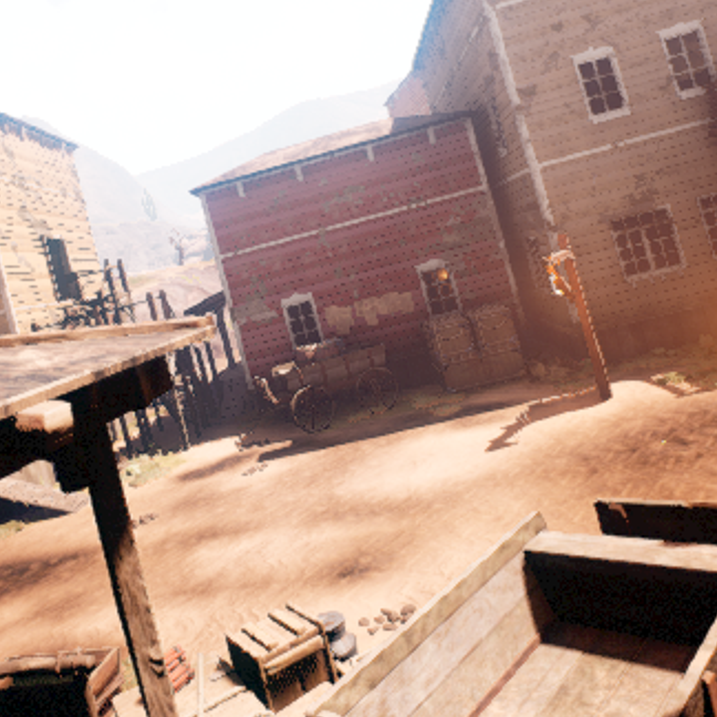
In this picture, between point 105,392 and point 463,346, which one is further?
point 463,346

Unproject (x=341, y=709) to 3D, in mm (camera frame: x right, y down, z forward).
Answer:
(-131, 1891, 4269)

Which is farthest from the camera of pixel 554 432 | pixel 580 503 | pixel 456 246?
pixel 456 246

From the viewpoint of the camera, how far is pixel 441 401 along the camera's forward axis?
1850 centimetres

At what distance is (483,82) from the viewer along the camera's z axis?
63.5ft

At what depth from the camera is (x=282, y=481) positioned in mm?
14713

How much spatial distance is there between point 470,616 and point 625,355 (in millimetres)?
14168

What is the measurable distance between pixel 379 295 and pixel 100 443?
1707 cm

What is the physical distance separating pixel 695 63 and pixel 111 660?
98.5ft

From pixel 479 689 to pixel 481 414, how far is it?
1145 cm

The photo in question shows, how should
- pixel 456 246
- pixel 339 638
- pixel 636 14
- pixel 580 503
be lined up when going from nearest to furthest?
1. pixel 339 638
2. pixel 580 503
3. pixel 636 14
4. pixel 456 246

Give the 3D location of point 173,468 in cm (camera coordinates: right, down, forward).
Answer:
(-473, 271, 1801)

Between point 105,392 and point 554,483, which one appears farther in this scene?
point 554,483

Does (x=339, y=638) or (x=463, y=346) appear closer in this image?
(x=339, y=638)

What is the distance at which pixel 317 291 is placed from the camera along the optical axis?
812 inches

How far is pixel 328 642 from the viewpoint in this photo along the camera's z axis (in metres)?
6.88

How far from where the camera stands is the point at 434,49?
2428 centimetres

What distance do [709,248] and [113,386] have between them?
56.3 feet

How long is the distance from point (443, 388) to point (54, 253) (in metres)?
16.3

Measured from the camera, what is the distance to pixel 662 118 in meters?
17.3

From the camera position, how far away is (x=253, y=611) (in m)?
9.27

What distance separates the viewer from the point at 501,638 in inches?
212

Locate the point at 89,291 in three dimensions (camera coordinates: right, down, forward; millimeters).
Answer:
(-9871, -2468, 24767)
